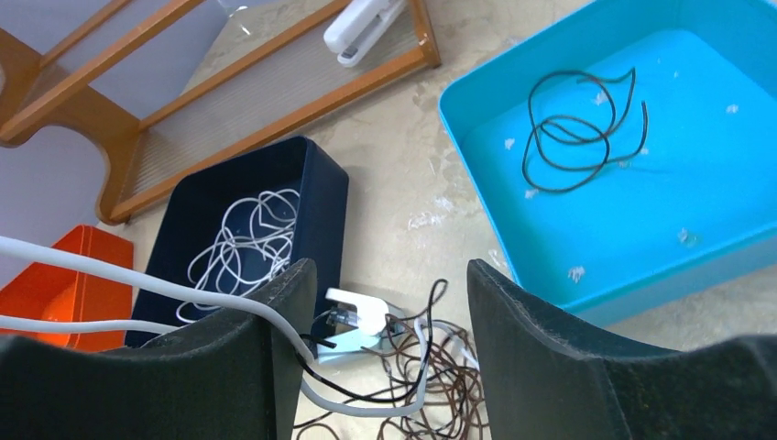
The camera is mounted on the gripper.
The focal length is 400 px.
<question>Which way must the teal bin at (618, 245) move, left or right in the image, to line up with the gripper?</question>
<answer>left</answer>
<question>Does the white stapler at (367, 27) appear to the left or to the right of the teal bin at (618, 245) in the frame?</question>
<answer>left</answer>
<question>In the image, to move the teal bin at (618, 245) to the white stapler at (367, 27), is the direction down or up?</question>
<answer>up</answer>
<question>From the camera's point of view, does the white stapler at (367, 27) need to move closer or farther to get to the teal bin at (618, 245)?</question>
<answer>closer</answer>
